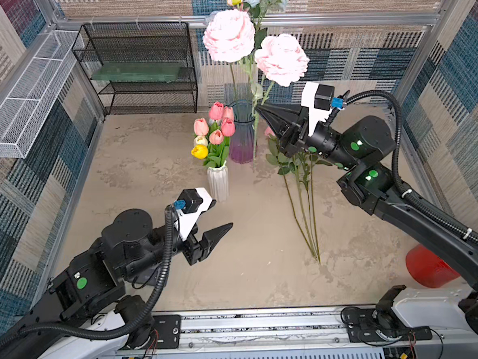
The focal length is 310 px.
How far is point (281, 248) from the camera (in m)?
0.879
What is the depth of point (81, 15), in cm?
95.0
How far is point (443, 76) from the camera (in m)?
0.980
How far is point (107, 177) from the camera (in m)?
1.041
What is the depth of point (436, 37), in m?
0.993
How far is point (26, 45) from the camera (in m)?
0.841
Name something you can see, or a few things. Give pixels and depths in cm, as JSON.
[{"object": "black wire mesh shelf", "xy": [135, 67], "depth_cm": 110.3}, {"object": "white wire mesh tray", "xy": [18, 123], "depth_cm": 73.1}, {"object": "tulip bunch pink yellow", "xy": [212, 137], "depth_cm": 73.3}, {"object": "green tray on shelf", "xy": [121, 71], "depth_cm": 99.4}]
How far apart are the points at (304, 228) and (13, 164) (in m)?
0.812
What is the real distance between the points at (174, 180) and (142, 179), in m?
0.119
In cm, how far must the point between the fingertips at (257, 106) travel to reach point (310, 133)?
10.9
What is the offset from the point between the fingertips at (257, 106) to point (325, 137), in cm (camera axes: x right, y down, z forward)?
11.8, 5.8, -2.6
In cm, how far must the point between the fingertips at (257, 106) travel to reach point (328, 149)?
15.1
